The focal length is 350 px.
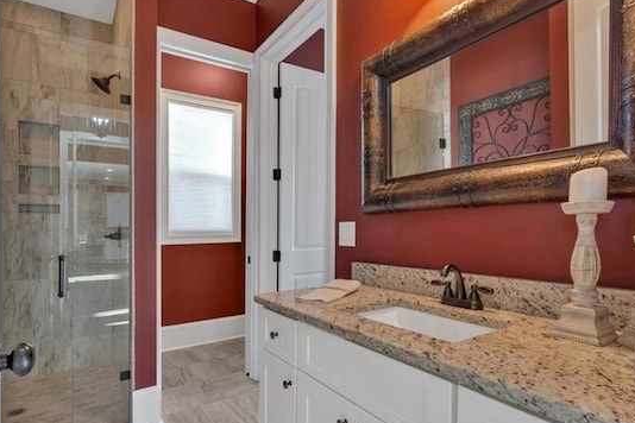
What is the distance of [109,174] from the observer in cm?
225

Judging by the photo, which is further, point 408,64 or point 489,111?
point 408,64

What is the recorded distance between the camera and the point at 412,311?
1.29 metres

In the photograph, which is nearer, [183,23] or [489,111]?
[489,111]

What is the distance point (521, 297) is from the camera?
1.10 metres

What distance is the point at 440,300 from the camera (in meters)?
1.29

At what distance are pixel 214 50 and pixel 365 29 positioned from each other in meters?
1.33

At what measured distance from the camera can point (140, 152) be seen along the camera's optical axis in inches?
81.6

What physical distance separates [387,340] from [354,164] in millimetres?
1086

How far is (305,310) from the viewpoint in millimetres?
1181

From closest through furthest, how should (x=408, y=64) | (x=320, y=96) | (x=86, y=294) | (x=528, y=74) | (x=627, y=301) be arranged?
(x=627, y=301), (x=528, y=74), (x=408, y=64), (x=86, y=294), (x=320, y=96)

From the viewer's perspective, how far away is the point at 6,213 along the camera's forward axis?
2.09 meters

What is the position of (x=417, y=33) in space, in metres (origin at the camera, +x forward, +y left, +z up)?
(1.44, -0.40, 0.71)

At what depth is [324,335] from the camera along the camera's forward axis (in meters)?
1.09

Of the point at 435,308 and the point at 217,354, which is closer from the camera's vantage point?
the point at 435,308

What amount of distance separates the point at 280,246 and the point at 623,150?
2080 mm

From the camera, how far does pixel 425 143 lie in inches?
57.6

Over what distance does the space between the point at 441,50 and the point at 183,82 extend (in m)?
2.67

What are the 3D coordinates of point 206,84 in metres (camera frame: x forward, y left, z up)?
(3.44, 1.11, 1.25)

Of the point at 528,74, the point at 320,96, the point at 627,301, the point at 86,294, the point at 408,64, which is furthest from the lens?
the point at 320,96

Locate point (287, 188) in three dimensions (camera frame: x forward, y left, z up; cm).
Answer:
(269, 24, 18)

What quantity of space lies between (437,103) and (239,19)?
2.00 m

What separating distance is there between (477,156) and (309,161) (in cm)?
165
